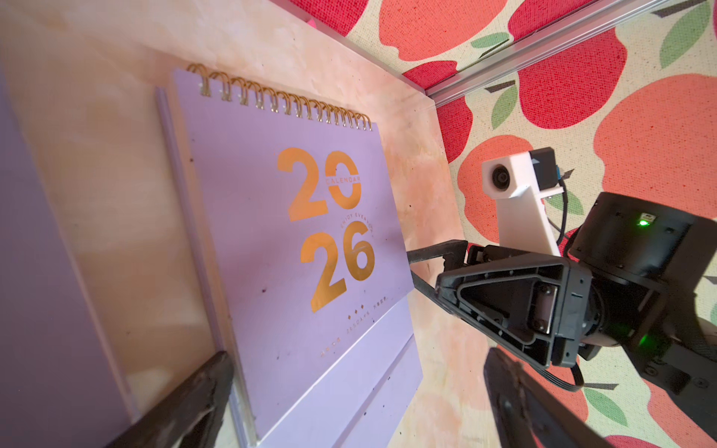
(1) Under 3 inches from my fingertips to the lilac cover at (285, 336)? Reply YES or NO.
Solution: YES
